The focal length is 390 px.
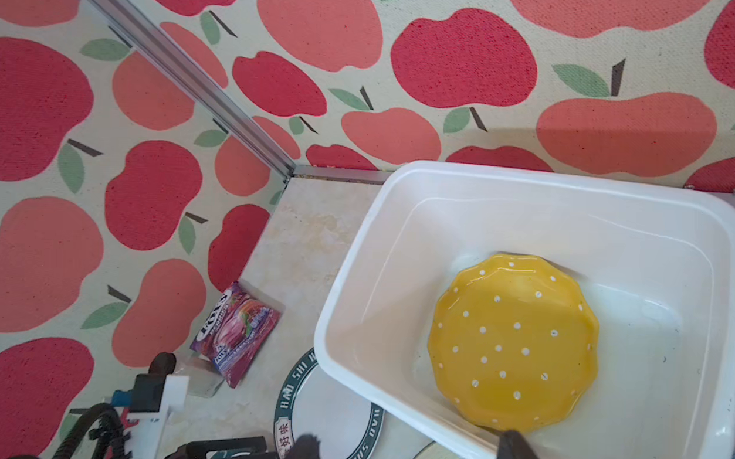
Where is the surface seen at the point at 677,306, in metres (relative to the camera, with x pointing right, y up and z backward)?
(0.329, -0.076, -0.388)

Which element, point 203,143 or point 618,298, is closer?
point 618,298

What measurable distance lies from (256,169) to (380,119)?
0.366m

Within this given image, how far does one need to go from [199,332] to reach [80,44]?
462 mm

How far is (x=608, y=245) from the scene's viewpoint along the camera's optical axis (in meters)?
0.382

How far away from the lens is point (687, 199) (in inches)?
11.22

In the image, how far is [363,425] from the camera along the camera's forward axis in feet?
1.684

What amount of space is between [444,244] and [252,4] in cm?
39.2

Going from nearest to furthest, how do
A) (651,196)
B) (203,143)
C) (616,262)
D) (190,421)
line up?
(651,196) → (616,262) → (190,421) → (203,143)

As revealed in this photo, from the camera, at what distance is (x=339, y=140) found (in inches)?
28.58

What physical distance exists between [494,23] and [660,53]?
0.163 m

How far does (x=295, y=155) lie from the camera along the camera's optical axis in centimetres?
85.8

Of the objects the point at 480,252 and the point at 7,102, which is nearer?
the point at 480,252

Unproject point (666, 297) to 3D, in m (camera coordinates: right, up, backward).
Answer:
(0.322, -0.068, -0.395)

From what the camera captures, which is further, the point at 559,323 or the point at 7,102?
the point at 7,102

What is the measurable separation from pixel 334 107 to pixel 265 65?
120 mm

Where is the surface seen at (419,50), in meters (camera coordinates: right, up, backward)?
(0.065, 0.203, -0.480)

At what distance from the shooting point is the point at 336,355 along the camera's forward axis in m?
0.401

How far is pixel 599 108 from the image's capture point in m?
0.436

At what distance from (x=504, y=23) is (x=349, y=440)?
0.500m

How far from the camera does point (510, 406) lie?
408 mm

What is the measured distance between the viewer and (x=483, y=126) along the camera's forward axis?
0.538 metres

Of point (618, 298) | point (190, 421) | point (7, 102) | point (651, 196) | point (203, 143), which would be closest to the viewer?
point (651, 196)
